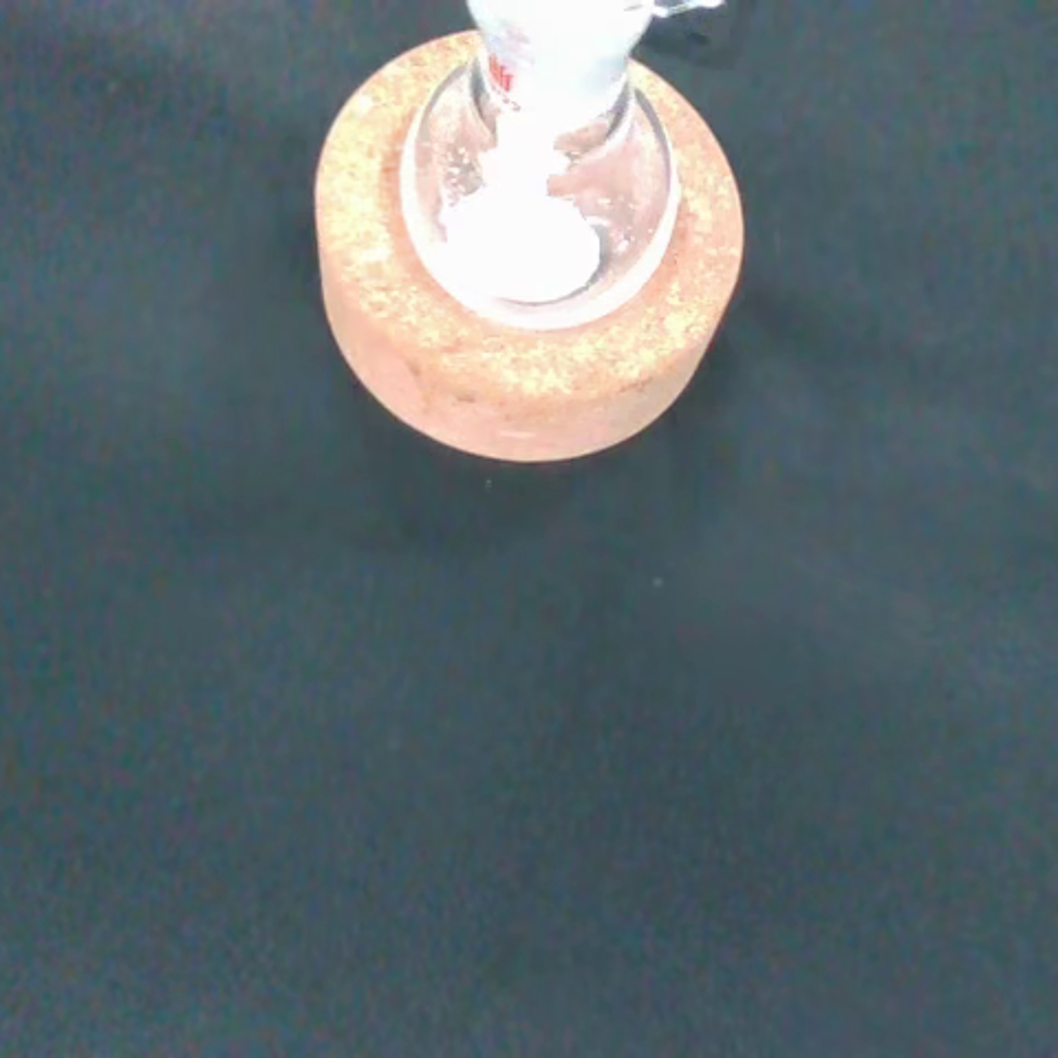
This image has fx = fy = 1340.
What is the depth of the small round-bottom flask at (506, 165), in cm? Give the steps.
Real span ~ 4.8 cm
Endpoints: (402, 165), (673, 165)
Span in the image = 673 - 402 = 271 px
Distance = focal length * real span / span in the image = 1340 * 4.8 / 271 = 23.7 cm
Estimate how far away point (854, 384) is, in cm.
28.0
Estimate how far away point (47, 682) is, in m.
0.23
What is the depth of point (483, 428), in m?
0.25
